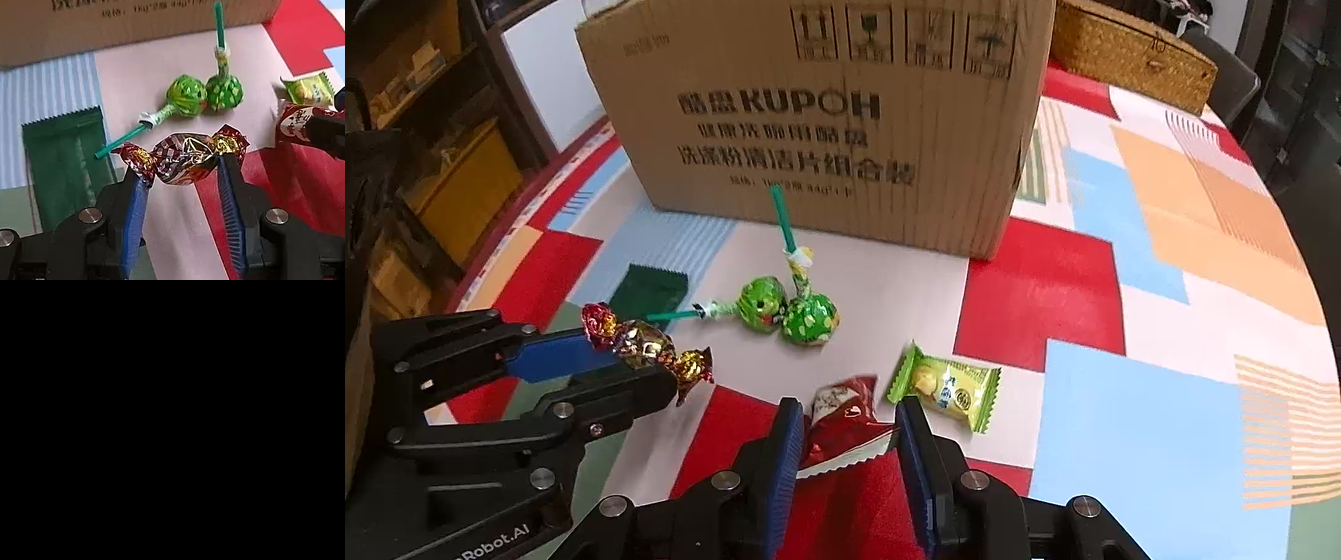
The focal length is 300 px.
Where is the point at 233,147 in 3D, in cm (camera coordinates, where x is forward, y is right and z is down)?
(13.5, 2.8, 0.4)

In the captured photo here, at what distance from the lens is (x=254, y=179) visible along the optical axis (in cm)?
17.9

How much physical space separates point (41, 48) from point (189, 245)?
6.25 inches

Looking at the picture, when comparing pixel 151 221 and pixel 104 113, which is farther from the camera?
pixel 104 113

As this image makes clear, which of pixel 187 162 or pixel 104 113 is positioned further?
pixel 104 113

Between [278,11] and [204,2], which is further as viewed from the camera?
[278,11]

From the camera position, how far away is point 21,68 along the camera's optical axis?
7.69 inches

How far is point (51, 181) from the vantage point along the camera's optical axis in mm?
158

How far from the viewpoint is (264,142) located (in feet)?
0.622

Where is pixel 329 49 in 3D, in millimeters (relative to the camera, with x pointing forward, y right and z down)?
(234, 144, -78)

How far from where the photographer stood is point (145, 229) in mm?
161

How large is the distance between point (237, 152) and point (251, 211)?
0.056 meters

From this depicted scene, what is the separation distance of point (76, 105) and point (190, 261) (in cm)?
12.0

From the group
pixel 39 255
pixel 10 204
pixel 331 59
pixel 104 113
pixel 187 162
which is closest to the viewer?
pixel 39 255

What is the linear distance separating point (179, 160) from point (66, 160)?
7.7 centimetres

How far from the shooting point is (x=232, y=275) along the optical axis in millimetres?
154

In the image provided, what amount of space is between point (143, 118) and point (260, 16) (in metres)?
0.137

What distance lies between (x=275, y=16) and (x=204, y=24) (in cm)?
8.1

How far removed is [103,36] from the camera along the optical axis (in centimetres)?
19.4

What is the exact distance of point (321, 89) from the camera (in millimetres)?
199

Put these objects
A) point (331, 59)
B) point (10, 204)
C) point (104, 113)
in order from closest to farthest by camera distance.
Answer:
point (10, 204), point (104, 113), point (331, 59)

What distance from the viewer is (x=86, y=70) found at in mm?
201

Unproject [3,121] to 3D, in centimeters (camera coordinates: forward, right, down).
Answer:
(17.8, -11.6, -0.9)
